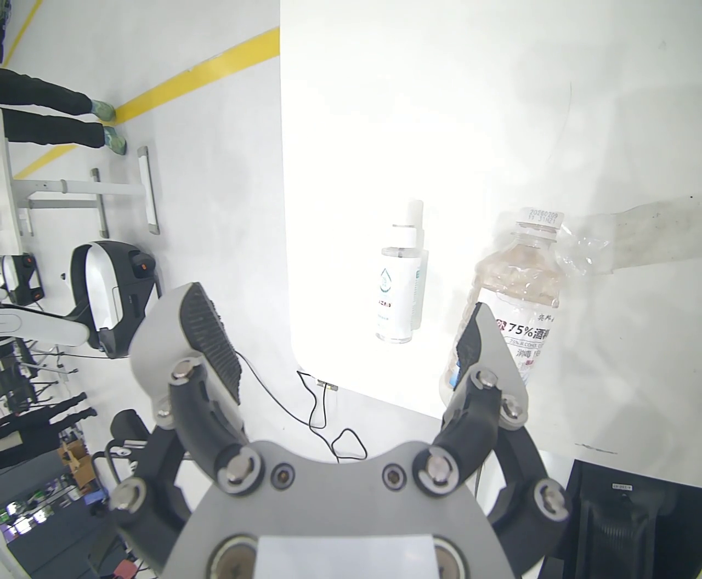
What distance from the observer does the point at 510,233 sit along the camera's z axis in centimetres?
22.8

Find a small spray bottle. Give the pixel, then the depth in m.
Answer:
(397, 291), 0.252 m

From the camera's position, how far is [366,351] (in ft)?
1.072

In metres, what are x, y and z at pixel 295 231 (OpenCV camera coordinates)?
(-0.059, -0.077, 0.334)

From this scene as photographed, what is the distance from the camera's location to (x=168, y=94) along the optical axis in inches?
49.49

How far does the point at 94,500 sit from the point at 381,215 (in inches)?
245.26

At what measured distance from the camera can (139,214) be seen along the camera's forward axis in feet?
5.184

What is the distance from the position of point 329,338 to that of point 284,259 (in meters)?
0.850

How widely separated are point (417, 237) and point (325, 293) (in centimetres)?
13.5

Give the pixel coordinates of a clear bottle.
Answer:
(522, 307)

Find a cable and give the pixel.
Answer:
(324,420)

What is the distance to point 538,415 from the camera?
0.819 feet

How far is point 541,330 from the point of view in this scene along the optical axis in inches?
7.36

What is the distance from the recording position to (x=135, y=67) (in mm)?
1330

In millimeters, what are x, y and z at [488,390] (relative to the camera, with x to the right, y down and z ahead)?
(48, 32, 84)

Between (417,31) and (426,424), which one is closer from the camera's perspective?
(417,31)

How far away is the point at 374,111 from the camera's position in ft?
0.841

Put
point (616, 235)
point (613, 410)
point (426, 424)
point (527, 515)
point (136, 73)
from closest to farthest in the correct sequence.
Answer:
1. point (527, 515)
2. point (616, 235)
3. point (613, 410)
4. point (426, 424)
5. point (136, 73)

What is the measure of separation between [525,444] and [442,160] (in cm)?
23.8

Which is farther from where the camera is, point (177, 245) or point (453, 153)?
point (177, 245)
